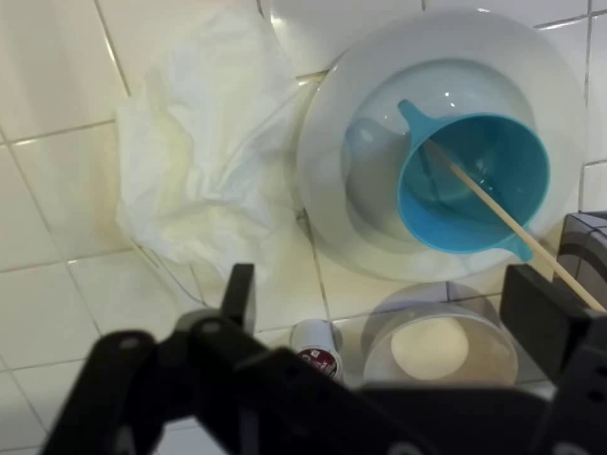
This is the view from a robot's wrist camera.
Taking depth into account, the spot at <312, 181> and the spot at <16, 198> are 25.0 cm apart.
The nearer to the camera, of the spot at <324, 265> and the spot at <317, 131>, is the spot at <317, 131>.
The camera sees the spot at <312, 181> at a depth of 35.4 cm.
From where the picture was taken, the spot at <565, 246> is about 39.0 cm away.
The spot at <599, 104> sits 34.9 cm from the camera.
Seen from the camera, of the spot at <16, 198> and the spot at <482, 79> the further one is the spot at <16, 198>.
